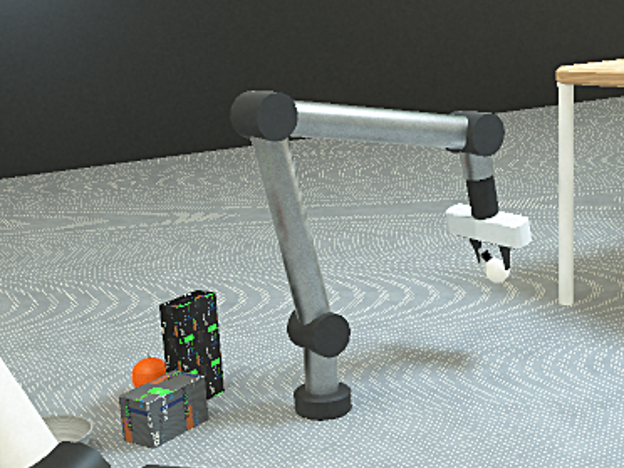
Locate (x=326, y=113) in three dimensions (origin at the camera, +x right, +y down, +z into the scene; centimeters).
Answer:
(1.8, -17.1, 146.1)

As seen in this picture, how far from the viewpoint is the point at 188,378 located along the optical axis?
1.536 meters

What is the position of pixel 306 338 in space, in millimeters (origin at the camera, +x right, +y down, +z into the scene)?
(-10, 156, 1511)

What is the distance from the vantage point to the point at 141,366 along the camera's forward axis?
1.655 metres

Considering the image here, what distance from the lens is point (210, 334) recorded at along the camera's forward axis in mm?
1632

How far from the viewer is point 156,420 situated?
4.791 ft

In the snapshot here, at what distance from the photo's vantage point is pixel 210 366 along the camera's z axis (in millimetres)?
1638

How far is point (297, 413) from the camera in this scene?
155.0 cm

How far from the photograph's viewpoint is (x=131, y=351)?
190.8cm

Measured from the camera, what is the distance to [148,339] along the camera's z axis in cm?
197.3

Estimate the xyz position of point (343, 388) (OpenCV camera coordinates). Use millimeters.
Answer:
(46, 239, 1562)

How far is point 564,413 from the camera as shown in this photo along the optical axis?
151.0 cm
